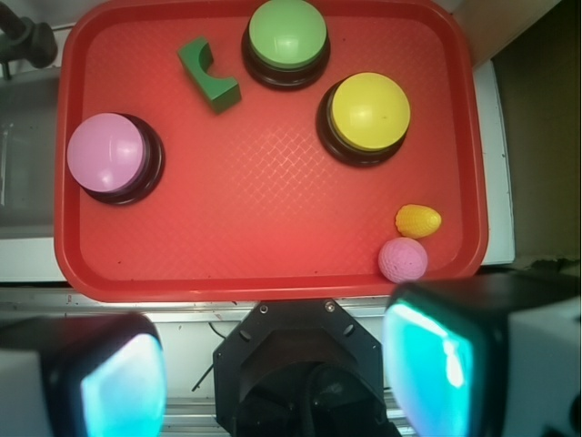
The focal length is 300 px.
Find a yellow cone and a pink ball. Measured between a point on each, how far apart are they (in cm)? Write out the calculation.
Yellow cone: pixel (418, 221), depth ≈ 25.8 cm
Pink ball: pixel (402, 259), depth ≈ 24.9 cm
Gap in the image plane ≈ 3.7 cm
Depth gap = 25.8 - 24.9 = 0.9 cm
Total distance = sqrt(gap in the image plane^2 + depth gap^2) = sqrt(3.7^2 + 0.9^2) = 3.8 cm
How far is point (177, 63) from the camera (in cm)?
29.2
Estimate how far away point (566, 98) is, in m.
0.224
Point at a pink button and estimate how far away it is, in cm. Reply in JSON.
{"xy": [105, 153], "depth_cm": 25.0}
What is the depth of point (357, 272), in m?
0.284
